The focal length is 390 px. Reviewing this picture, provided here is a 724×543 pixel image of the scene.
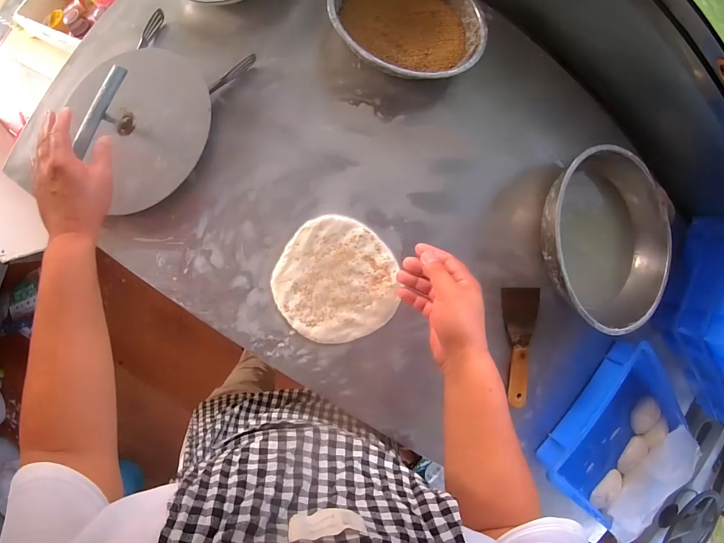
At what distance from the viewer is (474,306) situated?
41.1 centimetres

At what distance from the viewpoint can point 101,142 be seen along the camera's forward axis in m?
0.34

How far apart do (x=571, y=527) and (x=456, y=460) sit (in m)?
0.15

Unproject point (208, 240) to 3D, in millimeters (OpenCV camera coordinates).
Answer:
(-204, -44, 493)

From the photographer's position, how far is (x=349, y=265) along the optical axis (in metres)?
0.52

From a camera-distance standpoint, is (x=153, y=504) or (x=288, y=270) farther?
(x=288, y=270)

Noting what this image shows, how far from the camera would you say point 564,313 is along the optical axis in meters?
0.59

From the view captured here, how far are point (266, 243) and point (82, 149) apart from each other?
0.27 meters

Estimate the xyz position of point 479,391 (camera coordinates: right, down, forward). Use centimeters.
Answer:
(12.2, 11.9, 37.1)

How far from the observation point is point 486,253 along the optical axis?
56.0 centimetres

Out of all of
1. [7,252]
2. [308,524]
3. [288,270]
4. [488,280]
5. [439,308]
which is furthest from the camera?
[7,252]

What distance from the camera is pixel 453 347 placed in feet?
1.29

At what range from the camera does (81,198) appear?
11.84 inches

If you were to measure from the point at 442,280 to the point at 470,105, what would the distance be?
314 millimetres

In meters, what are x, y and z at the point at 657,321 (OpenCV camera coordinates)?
(0.650, 0.083, 0.657)

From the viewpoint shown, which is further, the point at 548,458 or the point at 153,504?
the point at 548,458

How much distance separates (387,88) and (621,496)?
3.157 feet

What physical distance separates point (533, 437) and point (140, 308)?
4.514ft

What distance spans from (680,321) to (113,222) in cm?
101.5

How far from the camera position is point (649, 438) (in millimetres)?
652

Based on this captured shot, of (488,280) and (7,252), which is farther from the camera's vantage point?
(7,252)

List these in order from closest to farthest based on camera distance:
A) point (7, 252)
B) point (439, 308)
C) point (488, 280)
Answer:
1. point (439, 308)
2. point (488, 280)
3. point (7, 252)

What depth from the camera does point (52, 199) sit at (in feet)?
0.94
